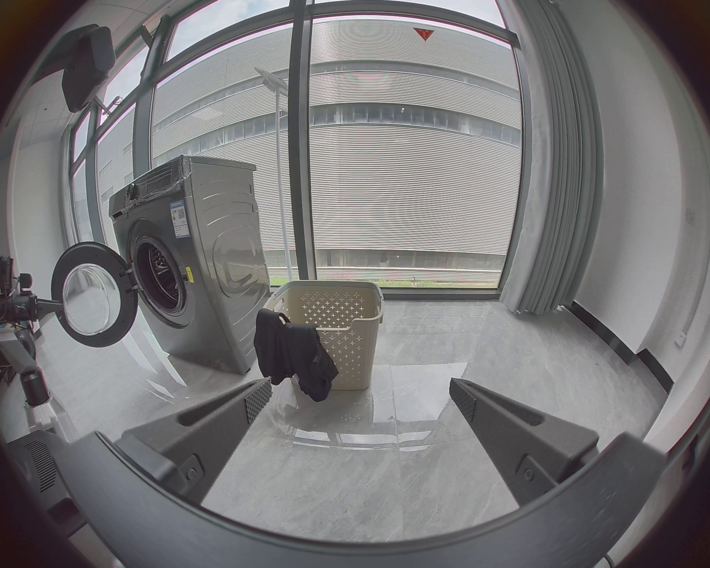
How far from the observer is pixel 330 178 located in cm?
107.9

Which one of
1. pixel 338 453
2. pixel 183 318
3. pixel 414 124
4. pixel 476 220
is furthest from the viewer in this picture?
pixel 476 220

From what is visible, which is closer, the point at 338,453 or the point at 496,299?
the point at 338,453

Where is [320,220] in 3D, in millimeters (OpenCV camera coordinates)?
(-220, -407, 1194)

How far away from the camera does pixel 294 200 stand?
0.994 m

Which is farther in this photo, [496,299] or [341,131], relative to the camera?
[496,299]

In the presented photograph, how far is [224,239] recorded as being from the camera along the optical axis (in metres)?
0.583

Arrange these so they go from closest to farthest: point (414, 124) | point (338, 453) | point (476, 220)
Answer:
point (338, 453)
point (414, 124)
point (476, 220)

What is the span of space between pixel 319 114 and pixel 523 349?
1.768m

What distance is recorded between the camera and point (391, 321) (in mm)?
1089

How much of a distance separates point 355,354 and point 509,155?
60.29 inches

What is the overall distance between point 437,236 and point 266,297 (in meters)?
1.106

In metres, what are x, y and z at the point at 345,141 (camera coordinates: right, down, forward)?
(-0.050, -0.846, 0.975)

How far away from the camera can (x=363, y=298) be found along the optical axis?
0.760 meters

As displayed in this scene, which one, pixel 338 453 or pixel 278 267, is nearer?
pixel 338 453

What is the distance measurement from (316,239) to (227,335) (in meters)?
0.832

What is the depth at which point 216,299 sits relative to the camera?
557 mm

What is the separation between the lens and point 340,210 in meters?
1.164

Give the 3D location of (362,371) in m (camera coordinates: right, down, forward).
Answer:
(0.028, 0.303, 0.622)

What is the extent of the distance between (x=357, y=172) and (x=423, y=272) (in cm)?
80.1

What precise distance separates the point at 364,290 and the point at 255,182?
1.008m

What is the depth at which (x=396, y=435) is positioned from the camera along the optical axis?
1.668ft

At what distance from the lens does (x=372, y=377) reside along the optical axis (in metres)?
0.733
